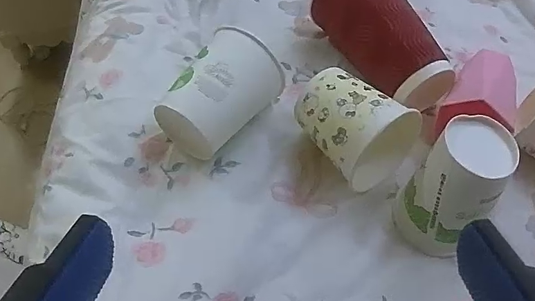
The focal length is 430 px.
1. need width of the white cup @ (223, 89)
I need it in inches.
2.2 in.
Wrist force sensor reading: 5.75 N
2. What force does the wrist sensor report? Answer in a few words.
5.75 N
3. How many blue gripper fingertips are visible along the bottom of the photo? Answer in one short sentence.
There are two blue gripper fingertips.
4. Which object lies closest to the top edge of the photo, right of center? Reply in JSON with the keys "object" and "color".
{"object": "cup", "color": "dark red"}
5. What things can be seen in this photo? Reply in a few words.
Paper cups, pink faceted object, floral cloth, blue gripper tips
